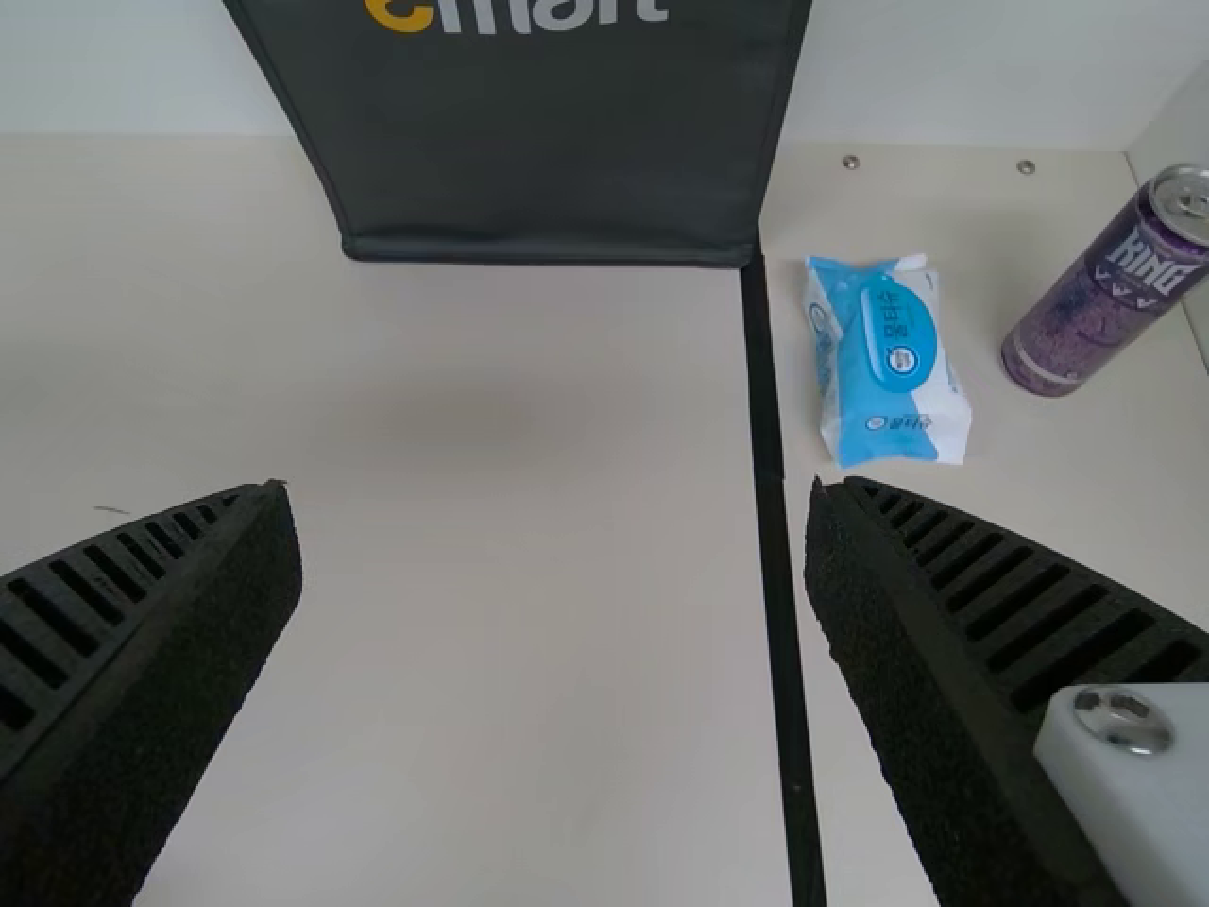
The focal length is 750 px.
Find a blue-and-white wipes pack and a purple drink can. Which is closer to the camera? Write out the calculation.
Blue-and-white wipes pack: at (896, 401), depth ≈ 44.2 cm
Purple drink can: at (1147, 256), depth ≈ 38.0 cm
Depths: 38.0 < 44.2
Closer: purple drink can
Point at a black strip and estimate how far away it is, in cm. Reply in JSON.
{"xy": [803, 839], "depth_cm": 38.5}
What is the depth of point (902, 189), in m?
0.57
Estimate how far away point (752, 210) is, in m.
0.50
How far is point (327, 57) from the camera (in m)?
0.39
